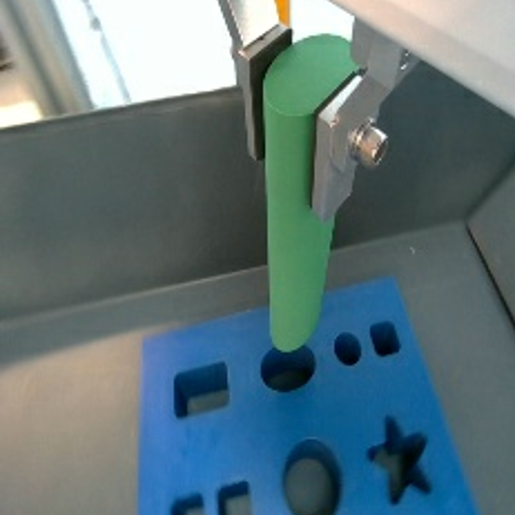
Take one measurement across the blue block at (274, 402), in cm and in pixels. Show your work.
Actual size ~ 23.1 cm
Edge pixels: (141, 402), (435, 402)
Size in pixels = 435 - 141 = 294 px
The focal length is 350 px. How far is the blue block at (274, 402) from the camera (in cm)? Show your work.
Distance from the camera = focal length * actual size / size in pixels = 350 * 23.1 / 294 = 27.5 cm
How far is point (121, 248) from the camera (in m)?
0.345
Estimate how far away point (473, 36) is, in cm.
6.5
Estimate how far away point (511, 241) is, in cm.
36.4
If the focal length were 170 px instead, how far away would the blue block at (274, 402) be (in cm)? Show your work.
Distance from the camera = focal length * actual size / size in pixels = 170 * 23.1 / 294 = 13.4 cm
